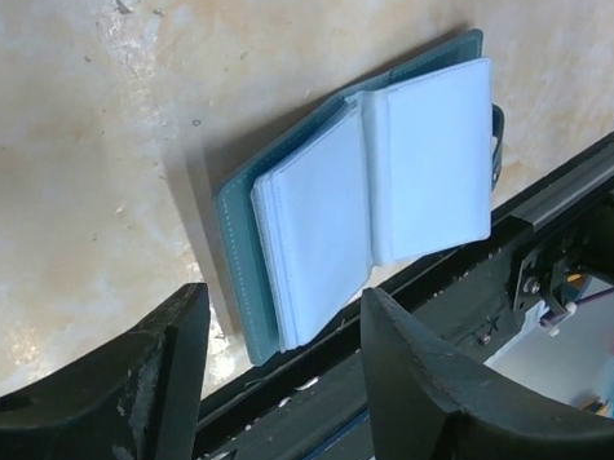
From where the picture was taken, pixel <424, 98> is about 24.3 centimeters away.
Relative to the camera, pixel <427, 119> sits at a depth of 24.8 centimeters.
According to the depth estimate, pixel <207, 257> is 22.5 centimeters from the camera.
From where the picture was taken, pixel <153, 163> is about 19.0 centimeters away.
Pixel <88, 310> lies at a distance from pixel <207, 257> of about 5.0 centimeters.
